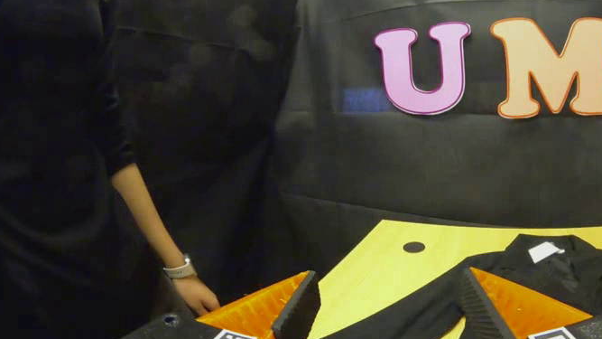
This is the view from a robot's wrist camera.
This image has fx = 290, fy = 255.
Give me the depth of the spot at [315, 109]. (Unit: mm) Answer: 1001 mm
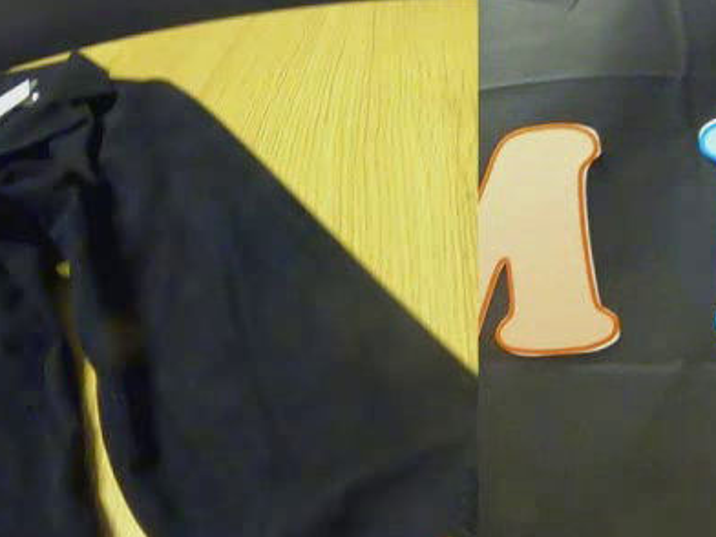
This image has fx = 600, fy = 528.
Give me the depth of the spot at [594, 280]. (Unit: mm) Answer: 667 mm
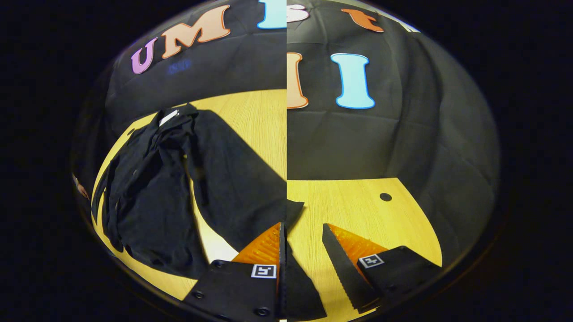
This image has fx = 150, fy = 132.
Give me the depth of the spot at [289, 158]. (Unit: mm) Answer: 671 mm
